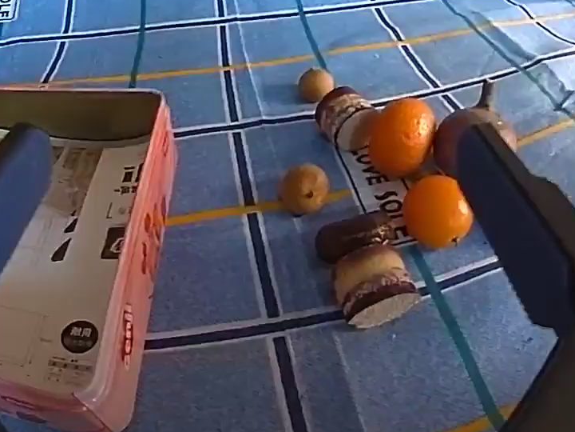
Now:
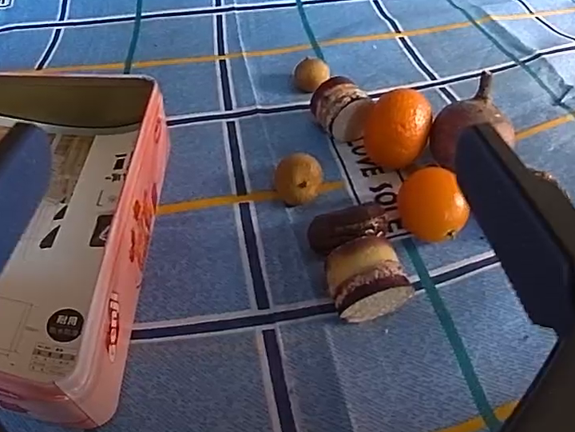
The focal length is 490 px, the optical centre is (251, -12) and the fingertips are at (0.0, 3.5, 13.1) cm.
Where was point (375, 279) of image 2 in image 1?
[382, 286]
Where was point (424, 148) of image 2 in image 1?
[428, 156]
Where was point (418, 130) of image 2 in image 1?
[421, 138]
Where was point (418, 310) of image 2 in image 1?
[424, 315]
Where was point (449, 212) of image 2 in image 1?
[453, 219]
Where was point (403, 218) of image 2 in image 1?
[409, 225]
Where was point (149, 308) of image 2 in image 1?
[161, 318]
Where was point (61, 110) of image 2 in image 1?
[68, 123]
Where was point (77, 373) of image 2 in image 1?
[95, 384]
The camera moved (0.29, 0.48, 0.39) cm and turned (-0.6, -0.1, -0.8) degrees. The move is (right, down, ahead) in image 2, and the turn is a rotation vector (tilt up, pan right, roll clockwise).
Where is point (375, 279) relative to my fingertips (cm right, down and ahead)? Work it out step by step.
In image 1: (382, 286)
Lens distortion: too large to triangulate
Estimated depth ~ 16.5 cm
Right of the camera ~ 4.9 cm
Down from the camera ~ 11.6 cm
Offset = (right, down, depth) - fingertips = (4.9, 11.6, 16.5) - (0.0, 3.5, 13.1) = (4.9, 8.1, 3.4) cm
Between the fingers? no
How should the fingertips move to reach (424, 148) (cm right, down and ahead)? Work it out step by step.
In image 1: (428, 156)
Lens distortion: too large to triangulate
Estimated depth ~ 25.2 cm
Right of the camera ~ 9.7 cm
Down from the camera ~ 9.0 cm
Offset = (right, down, depth) - fingertips = (9.7, 9.0, 25.2) - (0.0, 3.5, 13.1) = (9.7, 5.5, 12.1) cm
Between the fingers? no
